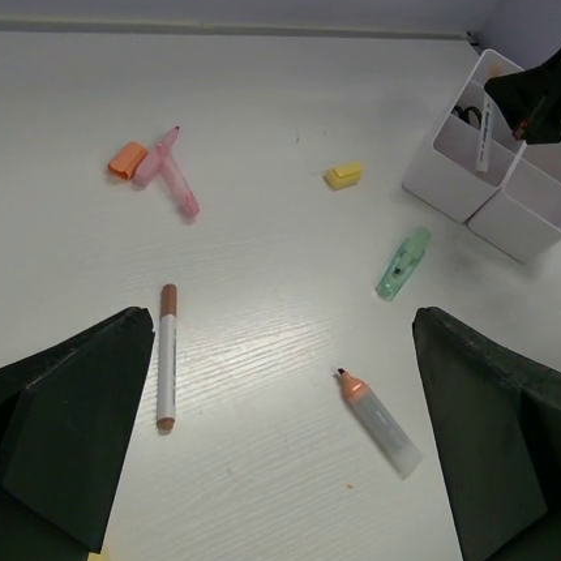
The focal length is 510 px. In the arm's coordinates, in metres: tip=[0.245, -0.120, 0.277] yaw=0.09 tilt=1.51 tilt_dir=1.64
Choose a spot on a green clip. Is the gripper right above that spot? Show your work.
Green clip: at (409, 256)
Where the gripper would land: (167, 494)
Gap right in the picture ≈ 0.221 m
Gap up in the picture ≈ 0.252 m
Picture right, in the arm's axes = (cos(yaw), sin(yaw)) = (cos(0.09), sin(0.09)) = (0.996, 0.090)
Picture up, in the arm's axes = (-sin(yaw), cos(yaw)) = (-0.090, 0.996)
Move = gap right × picture right + gap up × picture up = 0.221 × (0.996, 0.090) + 0.252 × (-0.090, 0.996) = (0.197, 0.271) m
Target = tip + move = (0.245, -0.120) + (0.197, 0.271) = (0.442, 0.151) m
Distance to move = √(0.197² + 0.271²) = 0.335 m
Lined up (within 0.02 m)? 0.335 ≥ 0.02, so no
